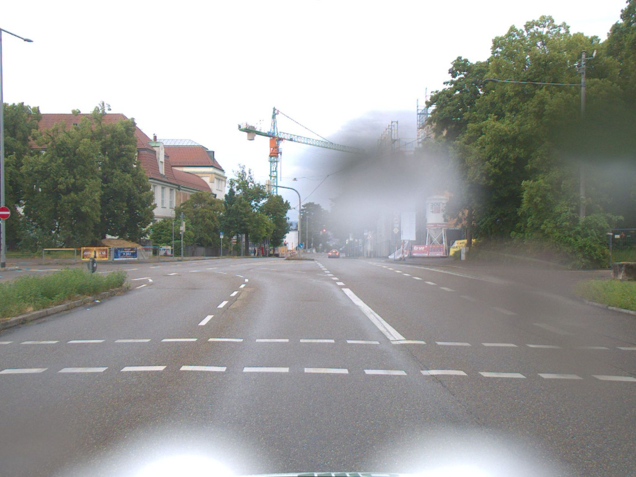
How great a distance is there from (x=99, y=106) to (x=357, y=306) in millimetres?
48327

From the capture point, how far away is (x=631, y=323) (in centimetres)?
1296

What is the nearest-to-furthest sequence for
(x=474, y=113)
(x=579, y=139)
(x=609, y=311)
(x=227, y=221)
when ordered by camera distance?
(x=609, y=311)
(x=579, y=139)
(x=474, y=113)
(x=227, y=221)

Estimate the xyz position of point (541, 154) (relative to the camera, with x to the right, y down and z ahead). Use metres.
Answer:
(12.87, -4.61, 36.92)

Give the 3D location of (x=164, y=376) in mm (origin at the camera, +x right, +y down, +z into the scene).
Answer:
(-1691, 1444, 7059)

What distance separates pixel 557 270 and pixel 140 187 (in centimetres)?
4297

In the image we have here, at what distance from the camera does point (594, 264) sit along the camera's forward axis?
1323 inches

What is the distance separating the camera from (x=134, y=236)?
60.5 meters

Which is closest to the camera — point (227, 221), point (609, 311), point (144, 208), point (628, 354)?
point (628, 354)

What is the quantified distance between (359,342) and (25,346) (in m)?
4.88

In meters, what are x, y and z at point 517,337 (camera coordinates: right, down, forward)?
(3.30, 1.56, 10.65)

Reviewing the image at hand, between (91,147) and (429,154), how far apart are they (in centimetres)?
2766

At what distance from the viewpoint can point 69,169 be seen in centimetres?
5007

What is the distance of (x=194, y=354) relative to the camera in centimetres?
837

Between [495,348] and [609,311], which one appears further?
[609,311]

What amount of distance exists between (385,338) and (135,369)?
414 cm

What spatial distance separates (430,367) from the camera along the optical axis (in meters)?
7.80

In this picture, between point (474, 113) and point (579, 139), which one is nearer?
point (579, 139)

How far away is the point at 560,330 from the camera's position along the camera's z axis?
37.9 ft

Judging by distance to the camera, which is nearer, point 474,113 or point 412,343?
point 412,343

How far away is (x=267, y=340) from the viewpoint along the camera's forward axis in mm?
9523

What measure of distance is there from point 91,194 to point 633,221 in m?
38.9

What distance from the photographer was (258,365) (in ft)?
25.2
